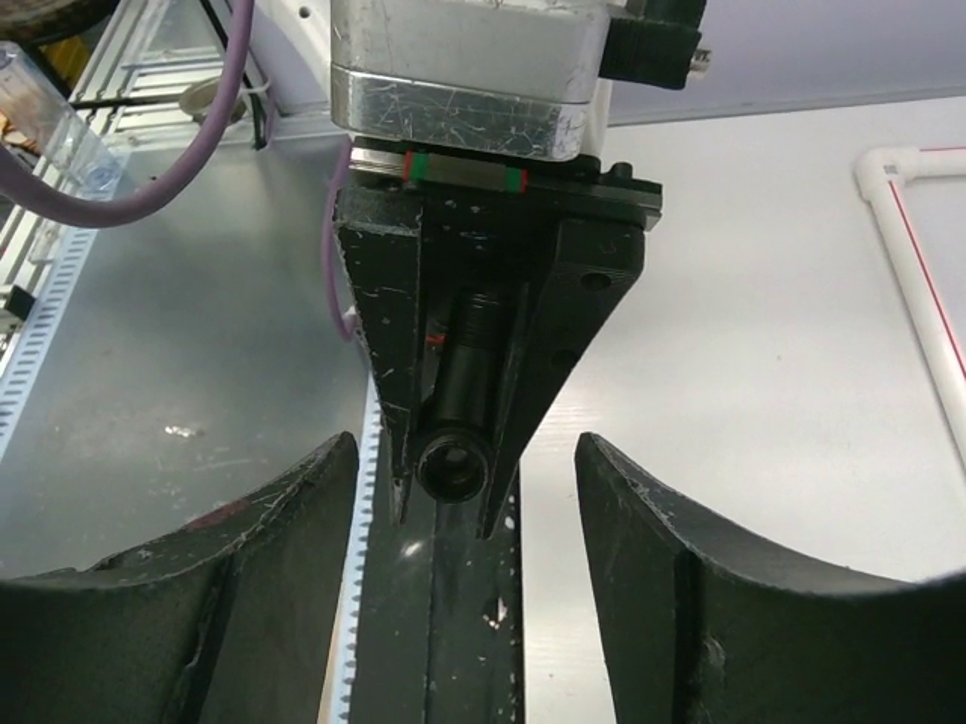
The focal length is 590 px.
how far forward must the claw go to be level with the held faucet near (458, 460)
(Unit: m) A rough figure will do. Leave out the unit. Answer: 0.01
